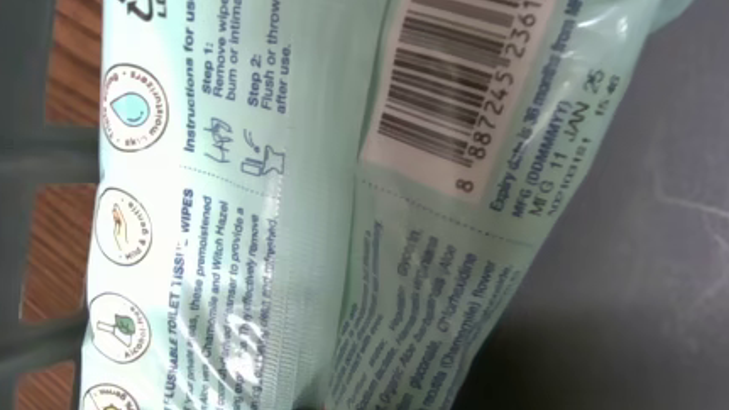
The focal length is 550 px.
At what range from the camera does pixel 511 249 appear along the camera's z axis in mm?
68

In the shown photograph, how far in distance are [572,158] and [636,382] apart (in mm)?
45

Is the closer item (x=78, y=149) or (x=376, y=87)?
(x=376, y=87)

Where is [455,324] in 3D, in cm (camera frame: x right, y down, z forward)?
(1.2, 1.5, 7.0)

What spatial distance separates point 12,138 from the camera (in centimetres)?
8.4

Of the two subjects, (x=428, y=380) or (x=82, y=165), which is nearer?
(x=428, y=380)

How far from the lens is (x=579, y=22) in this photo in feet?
0.21

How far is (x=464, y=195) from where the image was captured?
68mm

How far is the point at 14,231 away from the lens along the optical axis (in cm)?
8.9

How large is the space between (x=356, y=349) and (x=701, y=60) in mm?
65

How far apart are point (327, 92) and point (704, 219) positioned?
5.9 cm

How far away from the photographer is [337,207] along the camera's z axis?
0.08 metres

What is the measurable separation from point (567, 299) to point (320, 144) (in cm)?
4.8

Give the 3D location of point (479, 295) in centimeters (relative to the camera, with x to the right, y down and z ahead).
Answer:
(1.4, 1.1, 6.9)

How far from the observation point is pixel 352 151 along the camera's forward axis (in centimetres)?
7.4

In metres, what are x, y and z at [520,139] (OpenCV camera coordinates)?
(0.018, -0.008, 0.066)

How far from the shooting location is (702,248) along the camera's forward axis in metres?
0.08

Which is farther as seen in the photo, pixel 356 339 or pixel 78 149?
pixel 78 149

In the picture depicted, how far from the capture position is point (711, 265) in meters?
0.08

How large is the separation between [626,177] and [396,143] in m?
0.04

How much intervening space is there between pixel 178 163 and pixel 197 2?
23 mm
